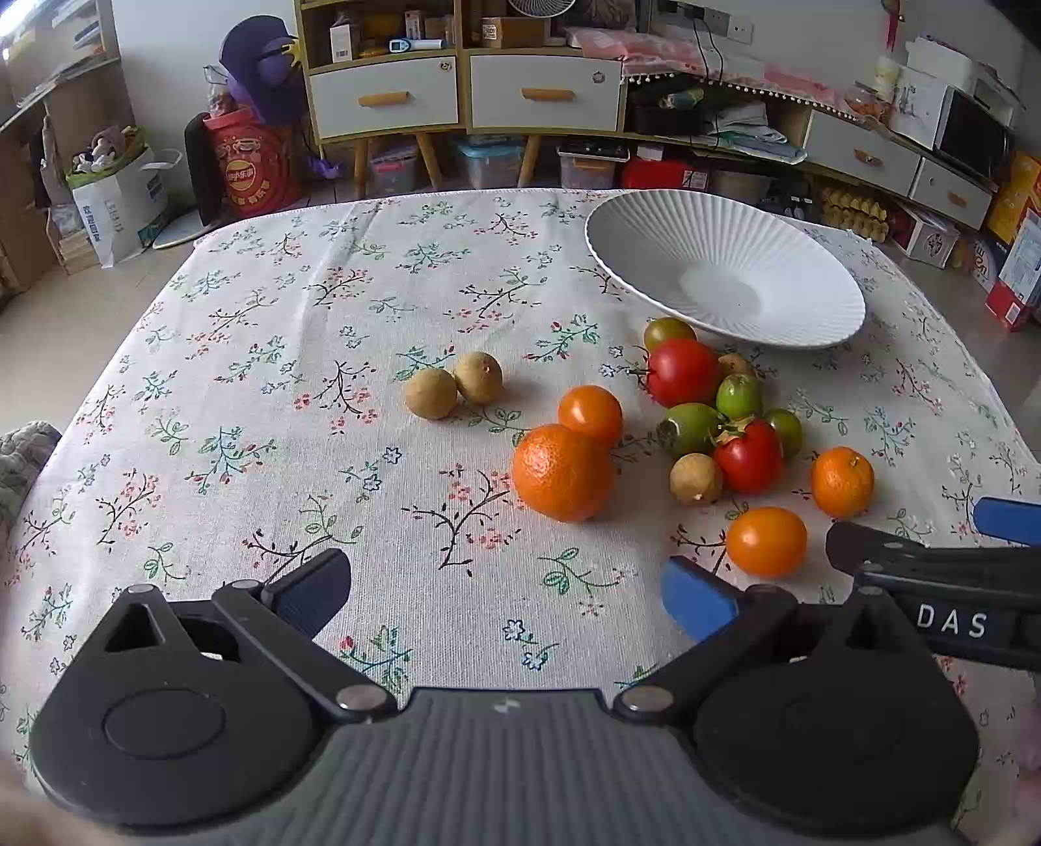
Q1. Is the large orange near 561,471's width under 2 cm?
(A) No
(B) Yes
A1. (A)

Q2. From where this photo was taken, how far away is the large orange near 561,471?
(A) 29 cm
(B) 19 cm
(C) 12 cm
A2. (B)

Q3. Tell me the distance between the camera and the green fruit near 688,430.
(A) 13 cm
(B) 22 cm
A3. (B)

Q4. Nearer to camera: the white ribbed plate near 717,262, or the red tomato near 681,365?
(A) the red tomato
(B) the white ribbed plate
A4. (A)

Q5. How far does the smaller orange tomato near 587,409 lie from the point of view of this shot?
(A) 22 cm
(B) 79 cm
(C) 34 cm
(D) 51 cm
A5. (A)

